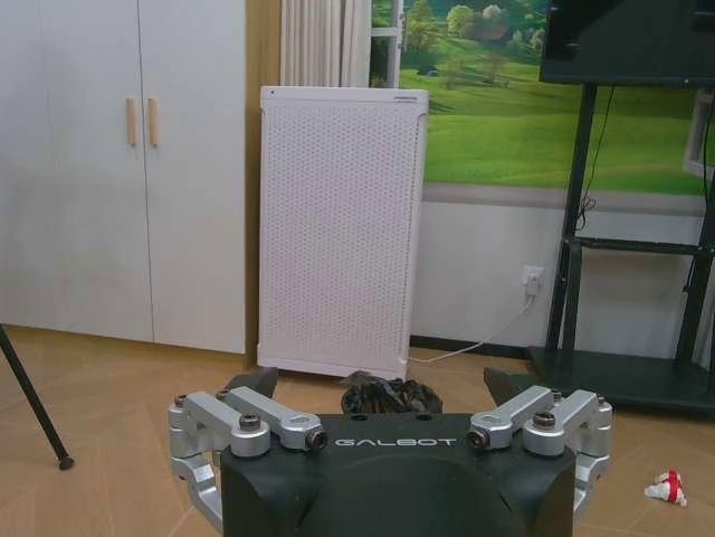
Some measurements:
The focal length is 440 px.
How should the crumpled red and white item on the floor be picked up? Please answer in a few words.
Pinch it gently from above.
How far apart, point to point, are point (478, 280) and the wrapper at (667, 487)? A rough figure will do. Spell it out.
one hundred two centimetres
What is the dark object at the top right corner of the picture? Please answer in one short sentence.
It is a screen mounted on a black stand.
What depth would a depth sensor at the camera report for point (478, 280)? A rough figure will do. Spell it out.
one hundred ninety-seven centimetres
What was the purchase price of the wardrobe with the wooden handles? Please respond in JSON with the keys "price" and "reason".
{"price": null, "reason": "The price cannot be determined from the photo."}
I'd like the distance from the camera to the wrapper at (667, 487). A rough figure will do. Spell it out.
one hundred thirteen centimetres
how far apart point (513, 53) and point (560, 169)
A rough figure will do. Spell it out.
fifty-one centimetres
